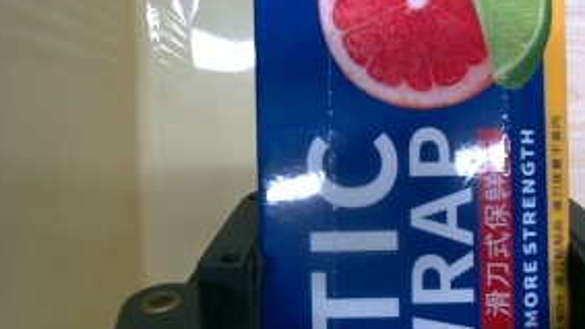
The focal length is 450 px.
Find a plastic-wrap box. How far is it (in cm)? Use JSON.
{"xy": [414, 123], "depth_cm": 7.9}
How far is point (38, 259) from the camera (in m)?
0.16
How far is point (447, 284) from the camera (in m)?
0.08
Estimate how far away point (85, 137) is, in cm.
19.1
